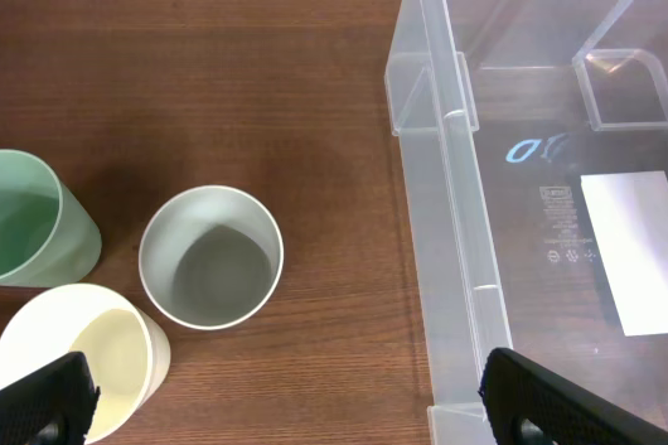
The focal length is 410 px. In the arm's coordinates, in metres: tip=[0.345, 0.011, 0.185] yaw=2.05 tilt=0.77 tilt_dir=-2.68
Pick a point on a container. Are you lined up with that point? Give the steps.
Container: pixel (541, 87)
Spot straight below the gripper: (284, 364)
Offset right in the image: about 0.218 m
Offset up in the image: about 0.227 m
Image right, in the arm's axes = (cos(yaw), sin(yaw)) = (cos(2.05), sin(2.05)) = (-0.461, 0.887)
Image up, in the arm's axes = (-sin(yaw), cos(yaw)) = (-0.887, -0.461)
Move = offset right * image right + offset up * image up = 0.218 * (-0.461, 0.887) + 0.227 * (-0.887, -0.461) = (-0.302, 0.089) m
Target = tip + move = (0.345, 0.011) + (-0.302, 0.089) = (0.043, 0.100) m
Distance to move = sqrt((-0.302)^2 + 0.089^2) = 0.315 m
Lined up (within 0.02 m)? 0.315 >= 0.02, so no
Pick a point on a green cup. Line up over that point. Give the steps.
Green cup: pixel (6, 232)
Spot straight below the gripper: (284, 364)
Offset right in the image: about -0.193 m
Offset up in the image: about 0.084 m
Image right, in the arm's axes = (cos(yaw), sin(yaw)) = (cos(2.05), sin(2.05)) = (-0.461, 0.887)
Image up, in the arm's axes = (-sin(yaw), cos(yaw)) = (-0.887, -0.461)
Move = offset right * image right + offset up * image up = -0.193 * (-0.461, 0.887) + 0.084 * (-0.887, -0.461) = (0.014, -0.210) m
Target = tip + move = (0.345, 0.011) + (0.014, -0.210) = (0.359, -0.199) m
Distance to move = sqrt(0.014^2 + (-0.210)^2) = 0.210 m
Lined up before the move (within 0.02 m)? 0.210 >= 0.02, so no
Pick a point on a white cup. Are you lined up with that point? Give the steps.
White cup: pixel (211, 246)
Spot straight below the gripper: (284, 364)
Offset right in the image: about -0.054 m
Offset up in the image: about 0.081 m
Image right, in the arm's axes = (cos(yaw), sin(yaw)) = (cos(2.05), sin(2.05)) = (-0.461, 0.887)
Image up, in the arm's axes = (-sin(yaw), cos(yaw)) = (-0.887, -0.461)
Move = offset right * image right + offset up * image up = -0.054 * (-0.461, 0.887) + 0.081 * (-0.887, -0.461) = (-0.047, -0.085) m
Target = tip + move = (0.345, 0.011) + (-0.047, -0.085) = (0.298, -0.074) m
Distance to move = sqrt((-0.047)^2 + (-0.085)^2) = 0.097 m
Lined up (within 0.02 m)? 0.097 >= 0.02, so no
